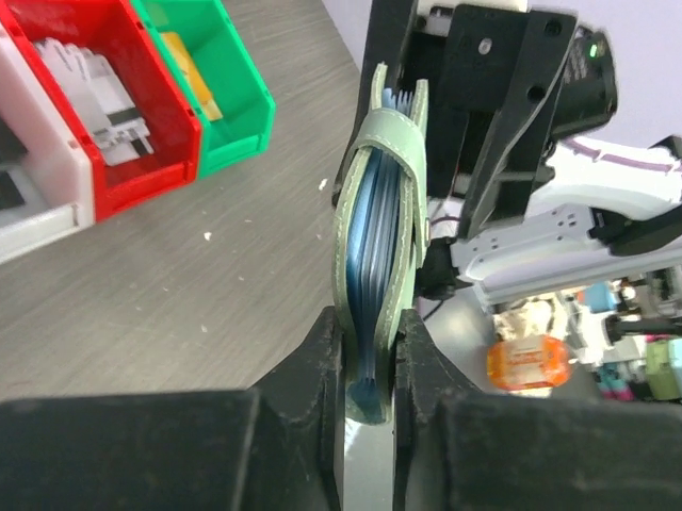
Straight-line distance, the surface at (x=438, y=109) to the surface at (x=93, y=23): 37.8 centimetres.
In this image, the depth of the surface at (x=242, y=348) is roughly 52.9 centimetres.
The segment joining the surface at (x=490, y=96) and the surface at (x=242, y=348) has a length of 40.0 centimetres.
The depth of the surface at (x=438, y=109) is 23.9 centimetres.
